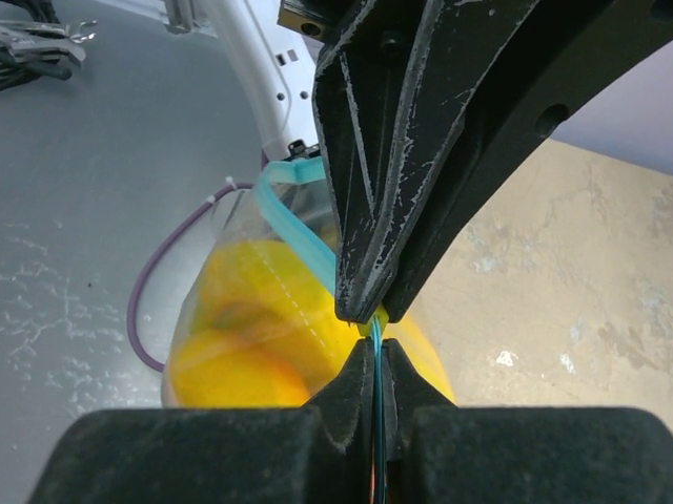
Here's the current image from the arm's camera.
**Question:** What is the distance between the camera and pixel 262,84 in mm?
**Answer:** Roughly 354 millimeters

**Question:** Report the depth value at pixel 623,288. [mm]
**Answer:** Roughly 504 millimeters

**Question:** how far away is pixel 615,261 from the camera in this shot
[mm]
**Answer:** Roughly 522 millimeters

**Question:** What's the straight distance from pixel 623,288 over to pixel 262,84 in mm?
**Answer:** Roughly 454 millimeters

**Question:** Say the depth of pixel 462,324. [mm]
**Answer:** Roughly 465 millimeters

